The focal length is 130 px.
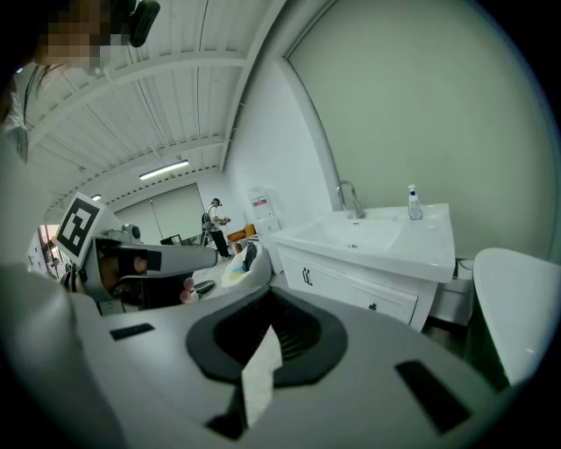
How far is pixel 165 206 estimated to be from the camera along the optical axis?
10.793ft

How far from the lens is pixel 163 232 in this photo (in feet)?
10.731

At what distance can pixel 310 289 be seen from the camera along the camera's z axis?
790 mm

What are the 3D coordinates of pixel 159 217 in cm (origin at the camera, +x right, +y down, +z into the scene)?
(-353.5, -13.5, 319.8)

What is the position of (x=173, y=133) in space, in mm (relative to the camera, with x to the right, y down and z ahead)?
(-1910, -1629, 1785)

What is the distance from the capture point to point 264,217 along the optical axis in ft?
6.281

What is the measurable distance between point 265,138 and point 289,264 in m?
1.526

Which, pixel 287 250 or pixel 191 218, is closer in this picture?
pixel 287 250

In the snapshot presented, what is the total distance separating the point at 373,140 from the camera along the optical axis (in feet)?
2.256

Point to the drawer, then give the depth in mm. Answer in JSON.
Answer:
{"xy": [385, 300], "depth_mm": 350}

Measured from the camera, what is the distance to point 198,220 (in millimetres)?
3812

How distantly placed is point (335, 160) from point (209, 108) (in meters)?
2.202

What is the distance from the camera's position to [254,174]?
2.169 m

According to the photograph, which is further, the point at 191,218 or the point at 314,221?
the point at 191,218

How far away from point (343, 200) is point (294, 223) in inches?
26.96

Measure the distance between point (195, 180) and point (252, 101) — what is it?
3.247 meters

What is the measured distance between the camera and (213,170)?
4.044 meters

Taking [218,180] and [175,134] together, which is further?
[218,180]
